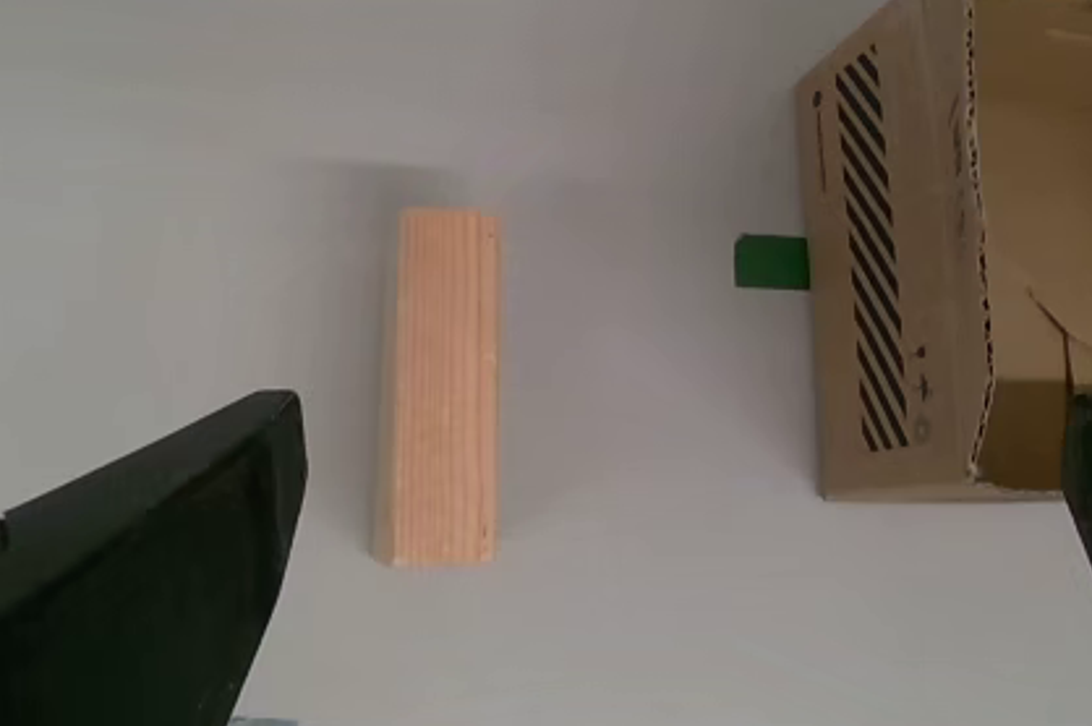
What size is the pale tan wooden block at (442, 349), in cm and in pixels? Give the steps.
Real size ≈ 12.1 cm
Opposite edges: (433, 566), (449, 211)
Size in pixels = sqrt((449 - 433)^2 + (566 - 211)^2) = 355 px
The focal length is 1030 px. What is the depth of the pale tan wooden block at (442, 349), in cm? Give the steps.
Depth = focal length * real size / size in pixels = 1030 * 12.1 / 355 = 35.1 cm
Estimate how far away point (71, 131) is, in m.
0.389
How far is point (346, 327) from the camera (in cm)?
40.1
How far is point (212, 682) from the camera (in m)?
0.086
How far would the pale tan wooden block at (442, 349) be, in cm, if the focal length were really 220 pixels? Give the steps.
Depth = focal length * real size / size in pixels = 220 * 12.1 / 355 = 7.5 cm
